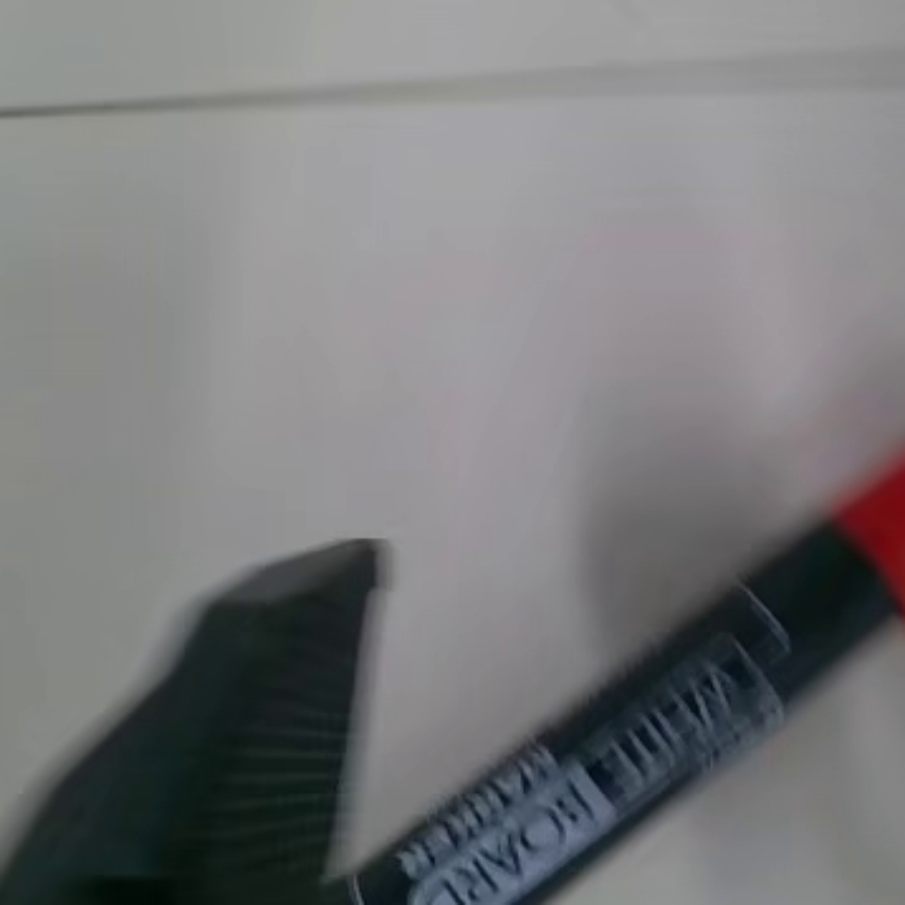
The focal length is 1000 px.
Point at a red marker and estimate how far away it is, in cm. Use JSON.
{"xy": [666, 747], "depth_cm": 11.4}
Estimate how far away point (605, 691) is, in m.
0.12
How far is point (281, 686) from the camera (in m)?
0.07
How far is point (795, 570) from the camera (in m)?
0.12
